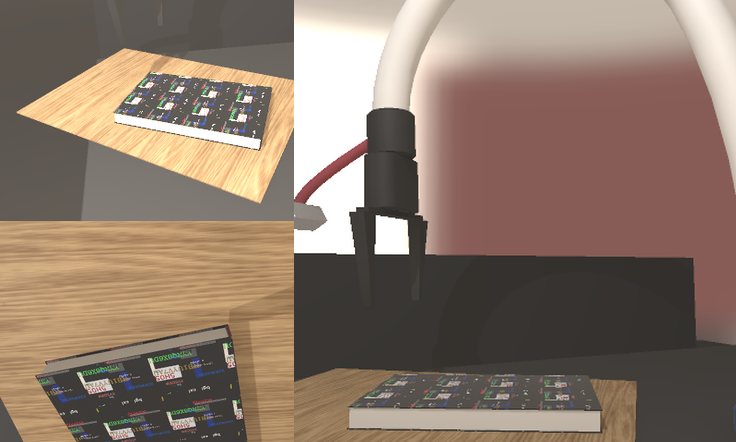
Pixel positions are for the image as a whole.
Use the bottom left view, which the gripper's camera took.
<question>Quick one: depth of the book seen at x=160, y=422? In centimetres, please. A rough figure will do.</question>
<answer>24 centimetres</answer>
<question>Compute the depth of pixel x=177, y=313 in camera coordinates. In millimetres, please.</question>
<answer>213 millimetres</answer>
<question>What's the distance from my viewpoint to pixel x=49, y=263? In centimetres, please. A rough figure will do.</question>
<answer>20 centimetres</answer>
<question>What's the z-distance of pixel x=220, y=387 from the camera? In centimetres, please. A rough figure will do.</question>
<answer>22 centimetres</answer>
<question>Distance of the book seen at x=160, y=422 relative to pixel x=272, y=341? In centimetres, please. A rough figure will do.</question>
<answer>12 centimetres</answer>
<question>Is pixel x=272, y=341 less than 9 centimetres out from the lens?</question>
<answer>no</answer>
